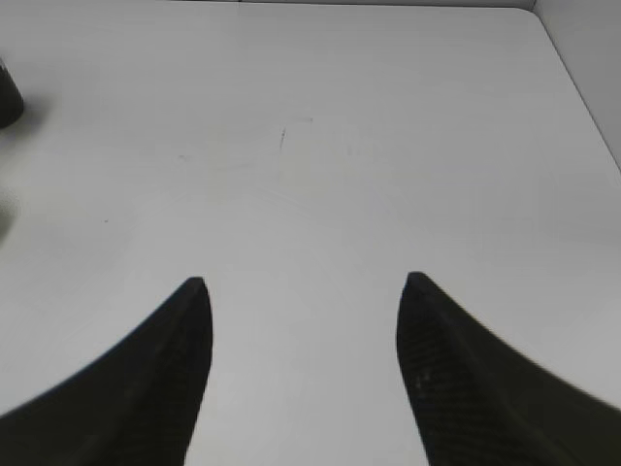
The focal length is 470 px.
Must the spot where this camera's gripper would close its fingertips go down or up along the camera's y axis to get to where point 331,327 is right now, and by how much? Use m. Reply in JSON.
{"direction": "down", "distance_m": 0.056}

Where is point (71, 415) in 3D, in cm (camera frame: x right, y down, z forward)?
(-3.2, 2.6, 6.4)

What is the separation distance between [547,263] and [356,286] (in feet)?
0.50

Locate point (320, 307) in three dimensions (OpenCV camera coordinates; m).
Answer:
(0.006, 0.068, 0.354)

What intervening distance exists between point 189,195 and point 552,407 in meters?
0.38

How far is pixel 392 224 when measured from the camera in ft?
1.31

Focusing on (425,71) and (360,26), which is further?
(360,26)

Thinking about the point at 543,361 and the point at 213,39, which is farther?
the point at 213,39

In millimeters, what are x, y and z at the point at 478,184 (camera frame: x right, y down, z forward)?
(149, -27, 428)

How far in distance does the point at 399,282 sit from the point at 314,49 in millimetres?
315

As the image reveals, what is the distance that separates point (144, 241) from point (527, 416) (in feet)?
1.20

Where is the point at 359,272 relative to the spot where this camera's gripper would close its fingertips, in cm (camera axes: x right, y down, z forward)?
(3.8, 1.9, 25.2)

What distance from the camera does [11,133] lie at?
466 millimetres

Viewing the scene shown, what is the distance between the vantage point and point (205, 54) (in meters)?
0.55

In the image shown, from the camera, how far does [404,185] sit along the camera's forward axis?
1.402ft

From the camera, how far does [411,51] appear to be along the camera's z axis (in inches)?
21.82

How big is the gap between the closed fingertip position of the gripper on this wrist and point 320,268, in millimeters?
254

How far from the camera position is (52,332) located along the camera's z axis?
1.121 ft

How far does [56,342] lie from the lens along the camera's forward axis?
338 mm

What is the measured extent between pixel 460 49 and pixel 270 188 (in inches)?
11.78

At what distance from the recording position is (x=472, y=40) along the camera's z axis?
0.57m

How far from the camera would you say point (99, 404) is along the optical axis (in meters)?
0.07

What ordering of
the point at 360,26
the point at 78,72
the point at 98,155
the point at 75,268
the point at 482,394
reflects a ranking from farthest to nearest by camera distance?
the point at 360,26 > the point at 78,72 > the point at 98,155 > the point at 75,268 > the point at 482,394

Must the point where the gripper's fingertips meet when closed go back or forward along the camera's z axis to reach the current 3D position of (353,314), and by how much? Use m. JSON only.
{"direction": "forward", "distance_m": 0.230}

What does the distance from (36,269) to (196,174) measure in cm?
14.8

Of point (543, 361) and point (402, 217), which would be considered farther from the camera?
point (402, 217)

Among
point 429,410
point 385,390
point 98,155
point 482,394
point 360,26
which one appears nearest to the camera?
point 482,394
